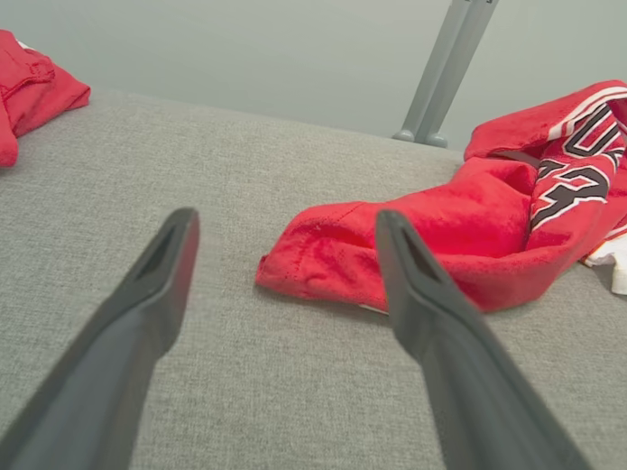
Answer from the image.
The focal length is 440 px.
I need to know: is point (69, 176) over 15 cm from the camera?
yes
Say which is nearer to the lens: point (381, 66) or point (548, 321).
point (548, 321)
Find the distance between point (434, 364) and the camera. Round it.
roughly 8 cm
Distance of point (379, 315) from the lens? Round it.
roughly 25 cm
